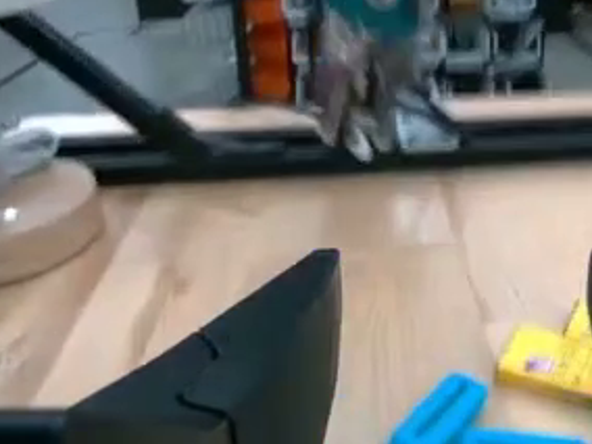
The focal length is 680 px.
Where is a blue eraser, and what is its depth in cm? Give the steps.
Position in the image: (422, 440)
Endpoints: (415, 408), (456, 441)
Apparent size = √((456 − 415)² + (441 − 408)²) = 53 px
Physical size ≈ 2.3 cm
Depth = focal length × physical size / apparent size = 680 × 2.3 / 53 = 29.5 cm
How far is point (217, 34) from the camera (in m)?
2.582
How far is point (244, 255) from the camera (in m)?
0.455
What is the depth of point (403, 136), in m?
0.579
